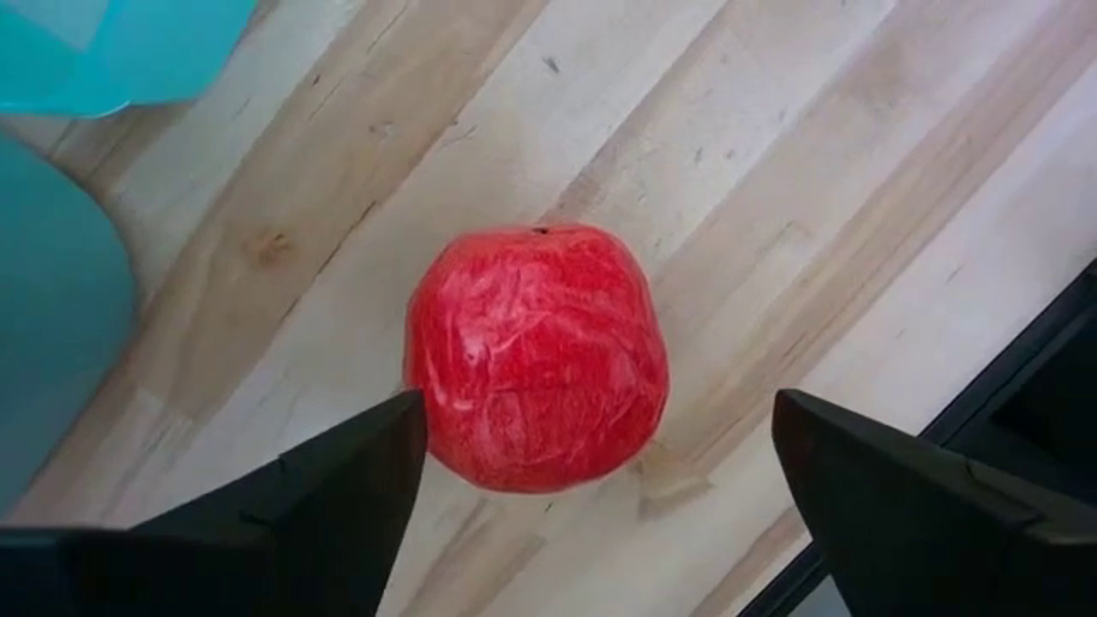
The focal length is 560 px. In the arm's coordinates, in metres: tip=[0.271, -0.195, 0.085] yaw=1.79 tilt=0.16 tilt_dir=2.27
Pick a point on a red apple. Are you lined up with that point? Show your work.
Red apple: pixel (535, 359)
Where the gripper would land: (581, 365)
Gap right in the image ≈ -0.011 m
Gap up in the image ≈ 0.002 m
Image right, in the arm's axes = (cos(yaw), sin(yaw)) = (cos(1.79), sin(1.79)) = (-0.217, 0.976)
Image up, in the arm's axes = (-sin(yaw), cos(yaw)) = (-0.976, -0.217)
Move = gap right × image right + gap up × image up = -0.011 × (-0.217, 0.976) + 0.002 × (-0.976, -0.217) = (0.000, -0.011) m
Goal = tip + move = (0.271, -0.195) + (0.000, -0.011) = (0.271, -0.206) m
Length of the move = √(0.000² + (-0.011)²) = 0.011 m
Lined up (within 0.02 m)? 0.011 < 0.02, so yes
